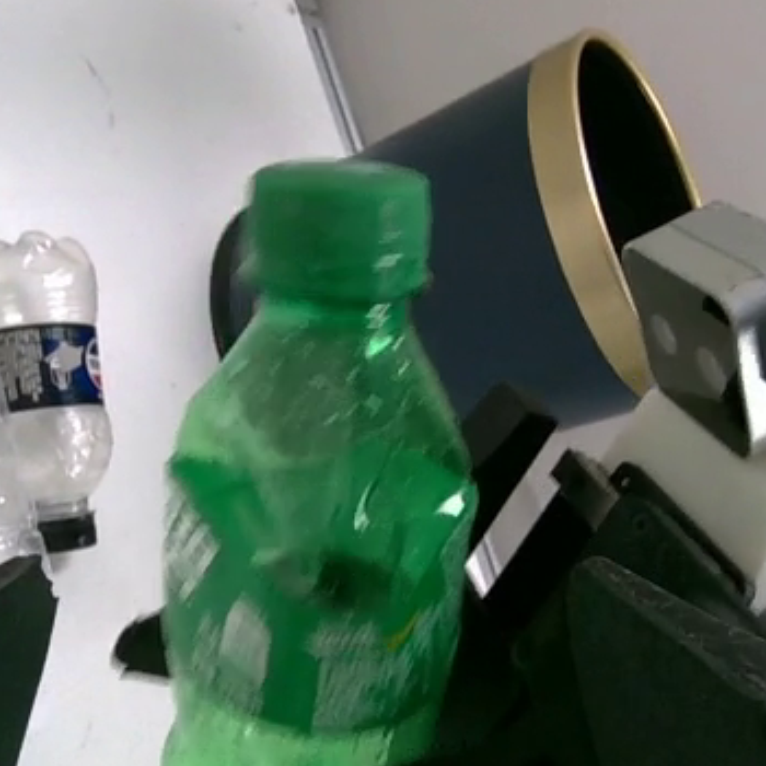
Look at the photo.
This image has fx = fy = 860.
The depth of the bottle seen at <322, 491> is 146 mm.
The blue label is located 297 mm from the end effector's fingertips.
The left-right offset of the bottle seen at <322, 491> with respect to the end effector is 3 mm to the right.
